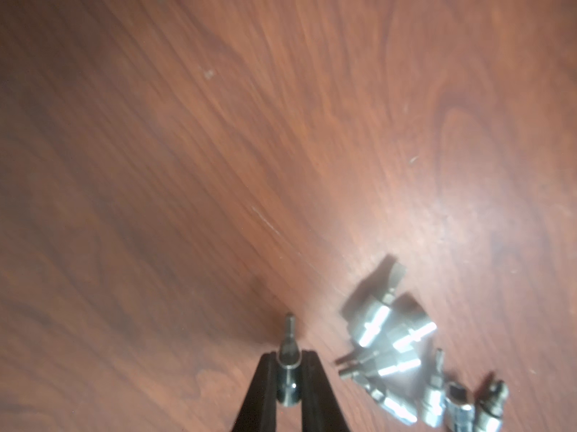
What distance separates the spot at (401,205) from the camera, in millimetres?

96 mm

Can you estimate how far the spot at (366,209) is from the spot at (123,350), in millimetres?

124 mm

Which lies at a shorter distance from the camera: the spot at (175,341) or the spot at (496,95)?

the spot at (496,95)

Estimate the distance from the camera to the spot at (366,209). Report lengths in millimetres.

96 mm

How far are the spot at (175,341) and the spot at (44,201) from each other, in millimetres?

74 mm

